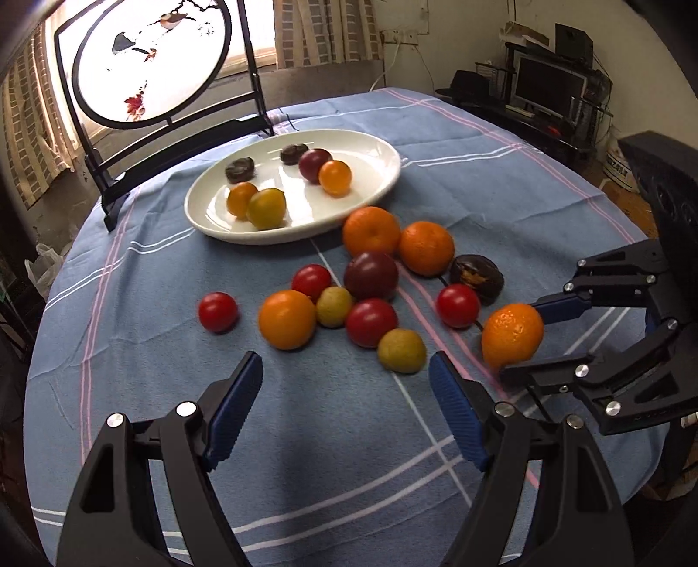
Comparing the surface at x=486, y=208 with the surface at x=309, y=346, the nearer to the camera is the surface at x=309, y=346.
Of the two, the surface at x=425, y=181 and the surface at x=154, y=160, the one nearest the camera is the surface at x=425, y=181.
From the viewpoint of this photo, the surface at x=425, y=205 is 0.262 meters away.
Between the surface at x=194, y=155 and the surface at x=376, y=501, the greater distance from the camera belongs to the surface at x=194, y=155.
